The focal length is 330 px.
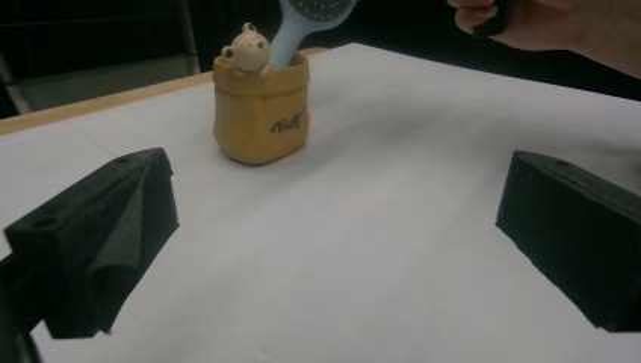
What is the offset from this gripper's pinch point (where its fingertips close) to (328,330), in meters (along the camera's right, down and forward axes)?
(-0.001, 0.076, 0.049)

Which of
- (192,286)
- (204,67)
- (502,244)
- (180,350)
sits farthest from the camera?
(204,67)

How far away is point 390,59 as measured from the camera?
1.942 ft

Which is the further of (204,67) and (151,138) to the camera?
(204,67)

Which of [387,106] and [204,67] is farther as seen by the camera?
[204,67]

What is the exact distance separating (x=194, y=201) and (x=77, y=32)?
1.652m

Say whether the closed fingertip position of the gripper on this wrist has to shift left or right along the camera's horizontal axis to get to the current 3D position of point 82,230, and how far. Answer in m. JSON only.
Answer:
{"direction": "left", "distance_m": 0.046}

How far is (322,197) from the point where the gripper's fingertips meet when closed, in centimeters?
13.7

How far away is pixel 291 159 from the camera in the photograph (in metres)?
0.287

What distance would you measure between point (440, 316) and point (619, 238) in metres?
0.118

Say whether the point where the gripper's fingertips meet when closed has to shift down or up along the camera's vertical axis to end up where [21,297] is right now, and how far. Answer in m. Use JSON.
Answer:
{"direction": "down", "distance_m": 0.023}

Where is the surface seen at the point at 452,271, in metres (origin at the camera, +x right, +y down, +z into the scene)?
(0.077, 0.052, 0.190)

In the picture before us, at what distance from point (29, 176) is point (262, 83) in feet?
0.635

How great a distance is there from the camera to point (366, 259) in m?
0.195

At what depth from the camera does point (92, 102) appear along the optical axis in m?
0.408

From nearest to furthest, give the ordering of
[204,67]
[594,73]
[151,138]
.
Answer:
[151,138] → [594,73] → [204,67]

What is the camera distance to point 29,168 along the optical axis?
0.847ft

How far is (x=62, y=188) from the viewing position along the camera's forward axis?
0.781 ft

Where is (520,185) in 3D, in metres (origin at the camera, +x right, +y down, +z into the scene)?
(0.051, 0.001, 0.083)

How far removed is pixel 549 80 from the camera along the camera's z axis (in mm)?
527

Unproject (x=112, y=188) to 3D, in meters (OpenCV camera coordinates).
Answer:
(-0.042, 0.001, 0.065)

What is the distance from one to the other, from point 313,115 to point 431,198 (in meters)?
0.175

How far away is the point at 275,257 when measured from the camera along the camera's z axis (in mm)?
193

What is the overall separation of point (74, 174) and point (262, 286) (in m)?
0.189

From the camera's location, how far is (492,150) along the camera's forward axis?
1.042 ft

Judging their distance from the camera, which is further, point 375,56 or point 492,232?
point 375,56

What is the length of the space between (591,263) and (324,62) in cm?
53.7
